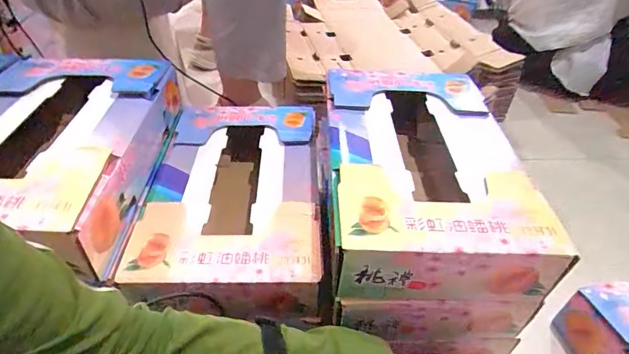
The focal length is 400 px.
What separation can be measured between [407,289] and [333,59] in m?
0.85

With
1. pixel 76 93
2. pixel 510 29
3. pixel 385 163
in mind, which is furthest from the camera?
pixel 510 29

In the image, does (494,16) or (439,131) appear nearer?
(439,131)

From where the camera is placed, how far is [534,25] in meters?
1.18

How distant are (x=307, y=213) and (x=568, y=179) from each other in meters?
0.79

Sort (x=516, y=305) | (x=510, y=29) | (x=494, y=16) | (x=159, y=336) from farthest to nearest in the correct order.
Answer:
1. (x=494, y=16)
2. (x=510, y=29)
3. (x=516, y=305)
4. (x=159, y=336)

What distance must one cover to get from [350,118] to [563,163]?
0.71 metres

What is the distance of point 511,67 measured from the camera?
1036 mm

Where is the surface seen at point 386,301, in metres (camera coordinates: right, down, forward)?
(0.085, 0.147, 0.474)

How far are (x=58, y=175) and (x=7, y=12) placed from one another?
0.62 meters

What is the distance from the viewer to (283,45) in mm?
769

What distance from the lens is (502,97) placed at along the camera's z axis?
1.07 metres

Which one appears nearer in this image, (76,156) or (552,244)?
(552,244)

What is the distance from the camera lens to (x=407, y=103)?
668mm

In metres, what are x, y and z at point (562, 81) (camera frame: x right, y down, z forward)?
(0.752, -0.290, 1.210)

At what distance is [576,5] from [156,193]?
3.959 ft

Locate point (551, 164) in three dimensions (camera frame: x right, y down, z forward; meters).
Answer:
(0.604, -0.032, 1.018)

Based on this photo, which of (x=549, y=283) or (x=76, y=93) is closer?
(x=549, y=283)

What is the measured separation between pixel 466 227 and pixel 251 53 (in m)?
0.56

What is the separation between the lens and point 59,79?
2.099 ft

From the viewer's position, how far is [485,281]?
44.9 centimetres

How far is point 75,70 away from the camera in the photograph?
0.66 meters

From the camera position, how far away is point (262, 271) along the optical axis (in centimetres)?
50.0
